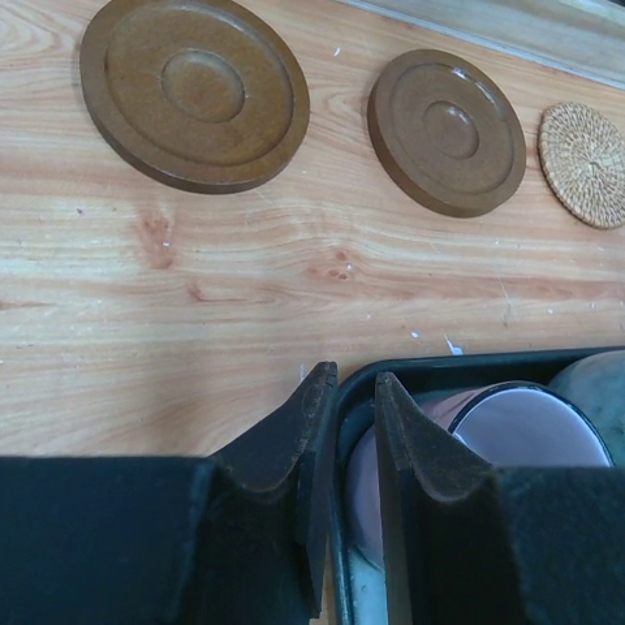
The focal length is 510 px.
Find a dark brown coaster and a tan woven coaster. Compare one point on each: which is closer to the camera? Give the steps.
Dark brown coaster: pixel (197, 91), depth ≈ 25.0 cm
Tan woven coaster: pixel (587, 163), depth ≈ 36.4 cm
Comparison: 25.0 < 36.4
Closer: dark brown coaster
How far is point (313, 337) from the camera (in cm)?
25.3
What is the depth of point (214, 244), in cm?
24.3
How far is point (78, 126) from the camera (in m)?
0.229
